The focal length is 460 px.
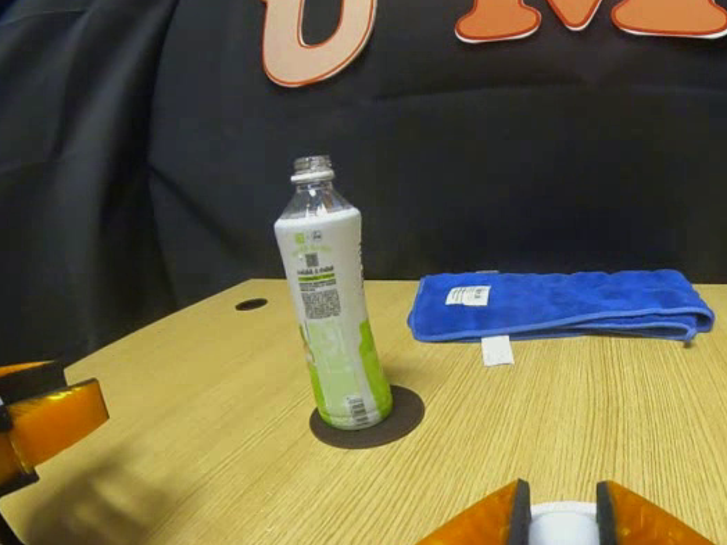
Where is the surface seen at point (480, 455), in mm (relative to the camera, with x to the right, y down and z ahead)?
(73, 144, 278)

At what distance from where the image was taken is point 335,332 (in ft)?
1.017

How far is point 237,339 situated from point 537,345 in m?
0.405

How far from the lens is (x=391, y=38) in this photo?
0.632 m

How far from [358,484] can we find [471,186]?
51.5 centimetres

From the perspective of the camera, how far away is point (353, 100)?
0.697 m

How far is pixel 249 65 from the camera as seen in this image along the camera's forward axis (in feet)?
2.626

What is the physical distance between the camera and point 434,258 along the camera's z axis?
0.720m

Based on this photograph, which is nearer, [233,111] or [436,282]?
[436,282]

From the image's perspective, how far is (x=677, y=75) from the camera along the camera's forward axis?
0.440 m

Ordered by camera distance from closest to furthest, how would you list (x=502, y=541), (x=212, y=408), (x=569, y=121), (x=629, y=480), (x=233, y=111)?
(x=502, y=541) → (x=629, y=480) → (x=212, y=408) → (x=569, y=121) → (x=233, y=111)

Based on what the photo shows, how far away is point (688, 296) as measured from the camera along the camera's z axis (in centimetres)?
42.3

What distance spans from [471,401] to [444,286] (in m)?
0.279

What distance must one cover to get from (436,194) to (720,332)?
46.8 centimetres

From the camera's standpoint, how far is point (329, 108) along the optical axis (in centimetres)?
72.4

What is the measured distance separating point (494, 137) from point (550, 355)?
375 mm

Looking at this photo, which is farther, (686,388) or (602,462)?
(686,388)

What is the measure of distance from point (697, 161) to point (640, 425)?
45.2cm

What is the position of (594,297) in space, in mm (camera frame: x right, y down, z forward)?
(271, 33, 472)

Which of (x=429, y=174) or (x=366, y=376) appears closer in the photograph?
(x=366, y=376)

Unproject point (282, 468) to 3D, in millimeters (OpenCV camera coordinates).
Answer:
(-74, 157, 303)

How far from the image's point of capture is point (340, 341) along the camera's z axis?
0.312 metres

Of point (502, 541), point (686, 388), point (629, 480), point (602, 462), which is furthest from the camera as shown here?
point (686, 388)
